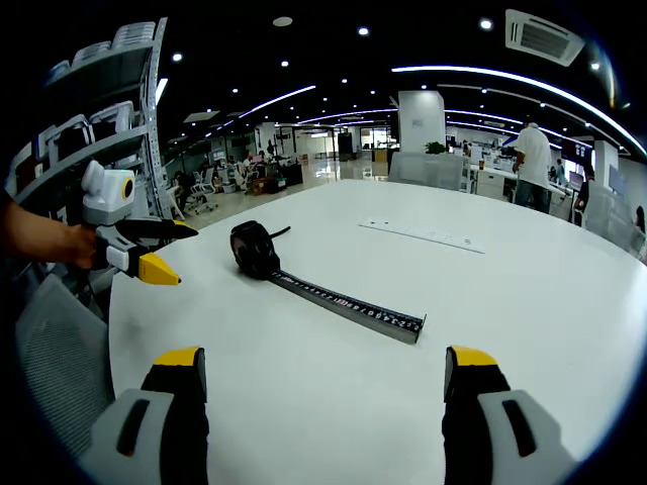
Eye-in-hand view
> Check whether point (256, 146) lies at a greater depth than point (350, 300). Return a boolean.
true
> Tell me the distance between point (367, 328) and point (184, 239).
around 57.7 centimetres
> What's the range from the camera to point (216, 139)?
around 528.9 centimetres
> What's the as-the-crow-flies distance from point (227, 295) to point (350, 300)?
around 18.8 centimetres
> What is the distance between the camera and point (367, 328)?
around 23.1 centimetres
> What's the camera-distance offset of point (465, 129) beyond point (227, 295)?
around 437.1 centimetres
> What is the distance between point (216, 139) and point (465, 129), measured point to point?
around 755.3 centimetres
> Depth to point (184, 239), please.
around 53.8 centimetres
